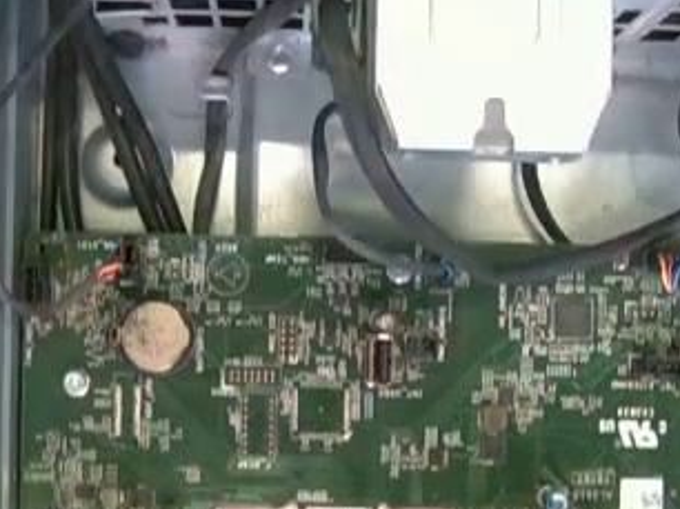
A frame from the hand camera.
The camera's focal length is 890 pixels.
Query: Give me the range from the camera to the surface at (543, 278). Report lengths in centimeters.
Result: 25.6cm
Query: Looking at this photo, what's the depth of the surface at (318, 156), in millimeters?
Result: 270mm
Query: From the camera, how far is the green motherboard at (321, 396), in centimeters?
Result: 25.8cm
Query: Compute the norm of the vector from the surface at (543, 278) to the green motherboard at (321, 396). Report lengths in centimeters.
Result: 7.2cm
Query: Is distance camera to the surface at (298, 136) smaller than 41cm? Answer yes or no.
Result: yes
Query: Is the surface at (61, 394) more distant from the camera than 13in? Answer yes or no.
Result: no
